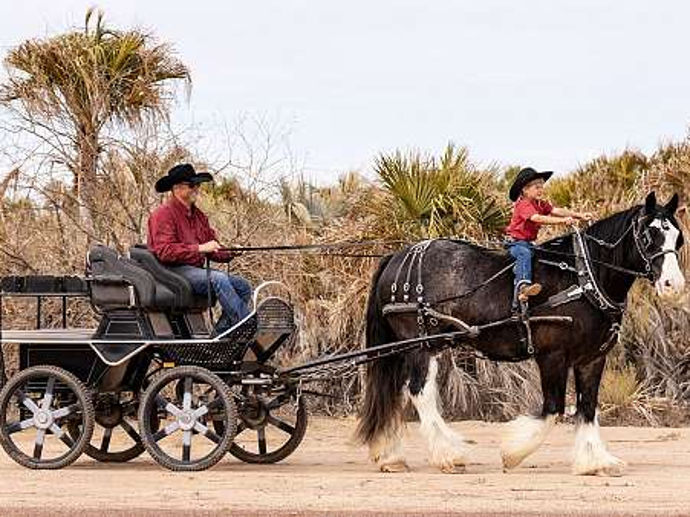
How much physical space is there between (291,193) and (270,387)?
5.98 m

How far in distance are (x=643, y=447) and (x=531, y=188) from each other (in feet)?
11.2

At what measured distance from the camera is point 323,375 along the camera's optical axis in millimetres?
15000

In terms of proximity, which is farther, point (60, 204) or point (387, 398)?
point (60, 204)

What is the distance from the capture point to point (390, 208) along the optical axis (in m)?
19.0

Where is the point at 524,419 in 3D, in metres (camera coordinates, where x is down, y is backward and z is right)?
(1.28, -13.90, 1.42)

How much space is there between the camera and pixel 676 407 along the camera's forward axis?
62.3ft

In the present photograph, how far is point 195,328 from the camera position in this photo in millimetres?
14479

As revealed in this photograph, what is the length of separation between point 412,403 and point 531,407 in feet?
14.3

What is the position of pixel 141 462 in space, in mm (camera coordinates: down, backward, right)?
(1812, -15566, -1805)

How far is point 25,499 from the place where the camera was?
39.2 ft

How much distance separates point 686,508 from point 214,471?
15.2 ft

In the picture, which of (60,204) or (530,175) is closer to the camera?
(530,175)

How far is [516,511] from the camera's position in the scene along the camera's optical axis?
35.8 ft

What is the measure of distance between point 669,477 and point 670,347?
6.55 metres

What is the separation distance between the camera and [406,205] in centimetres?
1889

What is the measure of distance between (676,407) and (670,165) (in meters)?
2.94

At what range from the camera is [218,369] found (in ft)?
47.0

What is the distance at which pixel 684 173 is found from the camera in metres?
20.0

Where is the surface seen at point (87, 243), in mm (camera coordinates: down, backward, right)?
(-157, -18990, -2781)

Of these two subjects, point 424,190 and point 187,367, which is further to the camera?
point 424,190
